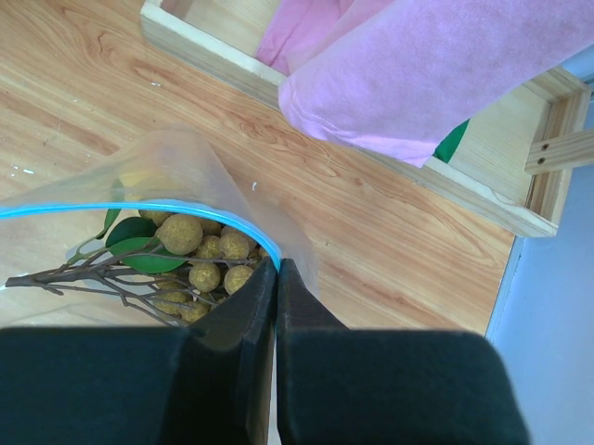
1. the camera and the spot at (377, 116) less than 400 millimeters apart?
a) No
b) Yes
b
2. depth check: the spot at (288, 107) vs the spot at (501, 249), which is farther
a) the spot at (501, 249)
b) the spot at (288, 107)
a
3. Estimate the camera's range to the spot at (465, 126).
a) 1079 millimeters
b) 495 millimeters
b
4. In this picture, how far from the camera is the spot at (518, 268)?
a) 955 millimeters
b) 576 millimeters
b
5. How far does the spot at (529, 361) lie from the point of view of this shot?
a) 495 millimeters
b) 710 millimeters
c) 1017 millimeters
a
6. how far is the spot at (465, 126) from the spot at (501, 249) in real life
a) 783 millimeters
b) 186 millimeters
c) 90 millimeters
d) 381 millimeters
b
7. What distance separates the spot at (316, 156) from the camera?
a) 146 millimeters
b) 211 millimeters
c) 439 millimeters
d) 304 millimeters
c
8. For the log: distance between the spot at (288, 107) and the spot at (377, 116)?
a) 43 millimeters
b) 94 millimeters
c) 63 millimeters
d) 139 millimeters
c
